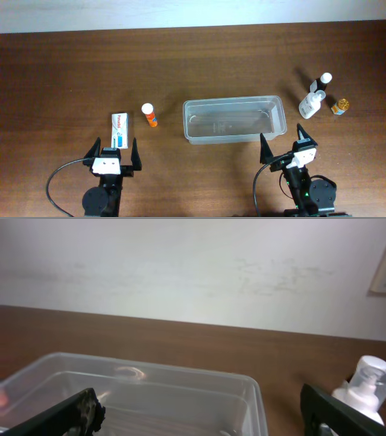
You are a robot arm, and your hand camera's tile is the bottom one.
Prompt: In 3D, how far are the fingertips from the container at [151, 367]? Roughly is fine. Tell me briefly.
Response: Roughly 8 in.

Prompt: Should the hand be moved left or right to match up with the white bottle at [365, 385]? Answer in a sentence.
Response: I'd say right.

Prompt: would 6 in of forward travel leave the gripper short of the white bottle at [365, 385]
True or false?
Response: False

